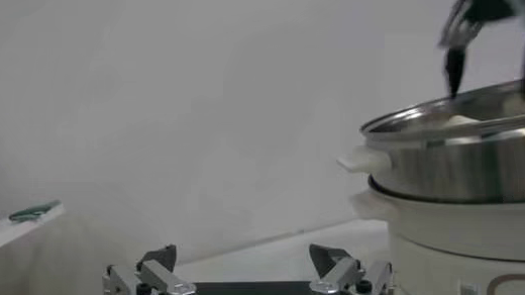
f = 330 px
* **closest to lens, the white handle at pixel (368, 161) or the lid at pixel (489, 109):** The white handle
